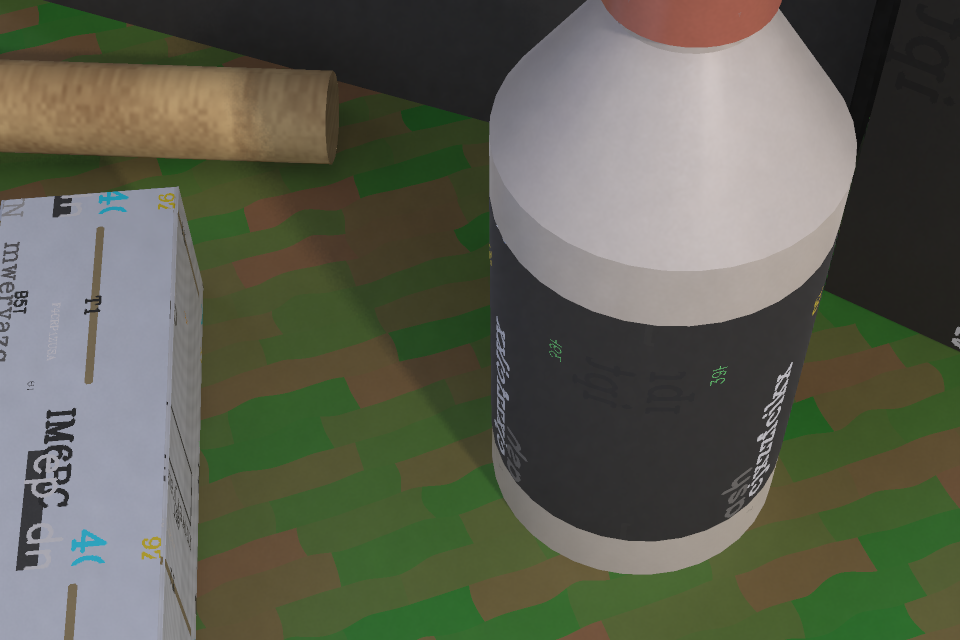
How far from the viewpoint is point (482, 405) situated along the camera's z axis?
1.198 feet

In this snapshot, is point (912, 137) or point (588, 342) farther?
point (912, 137)

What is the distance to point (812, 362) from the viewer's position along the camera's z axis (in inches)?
14.63

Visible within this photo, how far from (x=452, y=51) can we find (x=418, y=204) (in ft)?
0.139

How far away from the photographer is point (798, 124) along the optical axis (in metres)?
0.253

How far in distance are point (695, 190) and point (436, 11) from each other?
16.8 cm

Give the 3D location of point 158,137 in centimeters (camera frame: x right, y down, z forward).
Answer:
(-8.5, -4.8, 39.9)

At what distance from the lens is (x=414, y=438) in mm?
359

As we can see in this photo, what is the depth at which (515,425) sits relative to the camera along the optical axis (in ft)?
1.040

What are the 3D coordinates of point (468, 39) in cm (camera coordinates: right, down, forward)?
(-0.3, -7.4, 40.2)

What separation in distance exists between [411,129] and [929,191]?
0.481 feet

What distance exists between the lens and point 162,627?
288mm

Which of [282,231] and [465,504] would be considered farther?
[282,231]

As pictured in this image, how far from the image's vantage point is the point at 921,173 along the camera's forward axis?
0.339m

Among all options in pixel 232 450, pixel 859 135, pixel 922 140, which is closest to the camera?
pixel 922 140

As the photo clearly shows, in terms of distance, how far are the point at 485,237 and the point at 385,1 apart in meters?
0.069

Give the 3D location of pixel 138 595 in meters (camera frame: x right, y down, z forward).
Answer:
(-0.066, 0.053, 0.292)

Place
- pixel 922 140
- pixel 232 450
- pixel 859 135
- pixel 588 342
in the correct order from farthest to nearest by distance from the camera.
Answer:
pixel 859 135
pixel 232 450
pixel 922 140
pixel 588 342

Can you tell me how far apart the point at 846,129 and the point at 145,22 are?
0.248m

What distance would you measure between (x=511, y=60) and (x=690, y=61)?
0.164m

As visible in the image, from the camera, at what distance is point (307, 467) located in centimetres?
35.5

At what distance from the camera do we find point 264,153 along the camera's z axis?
15.81 inches

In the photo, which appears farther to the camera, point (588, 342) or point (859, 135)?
point (859, 135)
